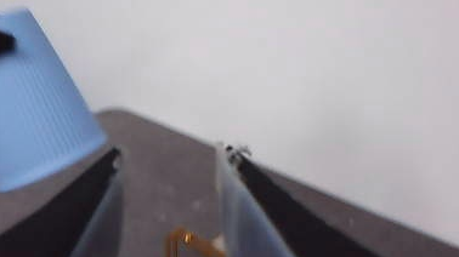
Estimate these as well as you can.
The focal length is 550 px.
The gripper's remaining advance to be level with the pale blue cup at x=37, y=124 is 16.2 cm.
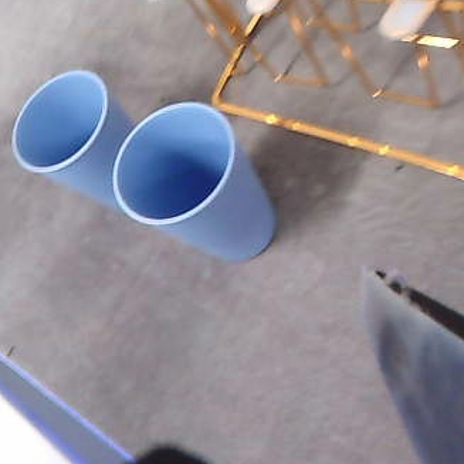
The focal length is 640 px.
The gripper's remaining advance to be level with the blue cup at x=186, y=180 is 30.0 cm.
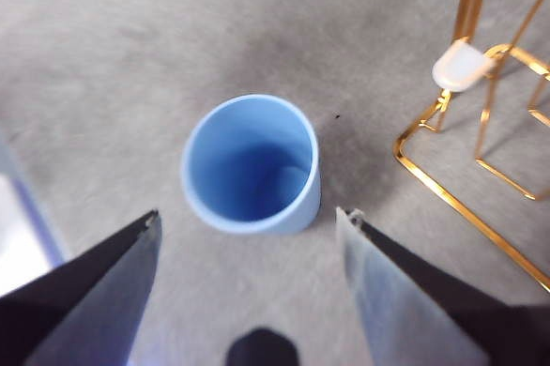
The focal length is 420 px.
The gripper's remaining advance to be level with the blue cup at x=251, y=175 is 18.3 cm.
